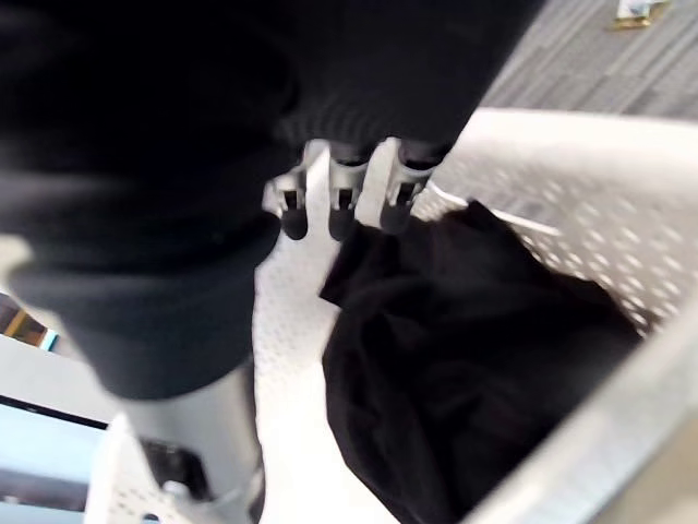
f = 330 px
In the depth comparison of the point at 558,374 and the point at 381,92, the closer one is the point at 381,92.
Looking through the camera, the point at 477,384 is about 19 centimeters away.
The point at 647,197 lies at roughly 17 centimeters from the camera.
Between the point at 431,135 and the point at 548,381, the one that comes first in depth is the point at 431,135.
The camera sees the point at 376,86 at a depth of 7 centimeters.
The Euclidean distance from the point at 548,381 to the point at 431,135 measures 16 centimeters.
